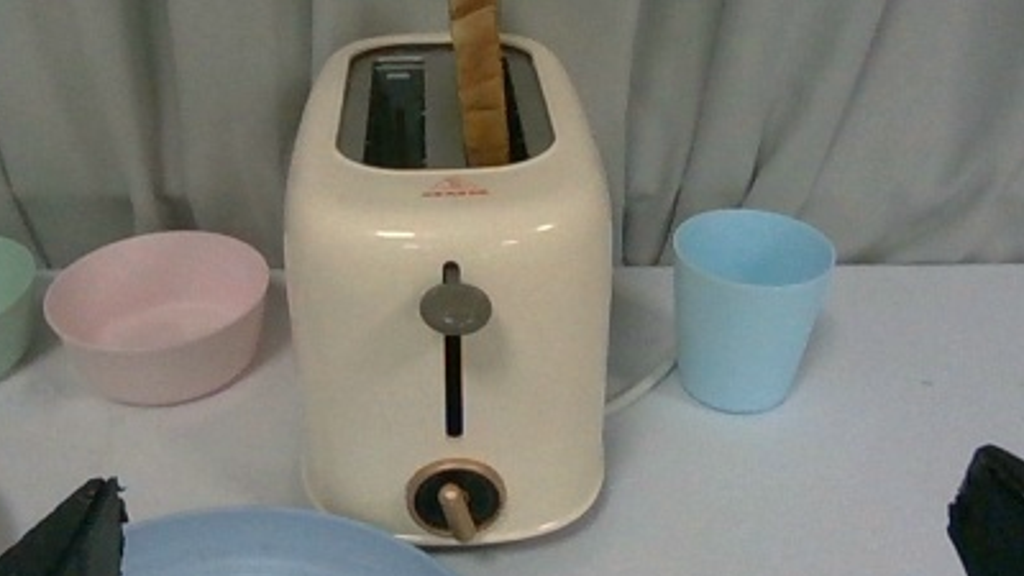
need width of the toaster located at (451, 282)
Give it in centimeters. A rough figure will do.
Looks like 12 cm.
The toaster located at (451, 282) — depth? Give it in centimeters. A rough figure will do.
I'd say 35 cm.
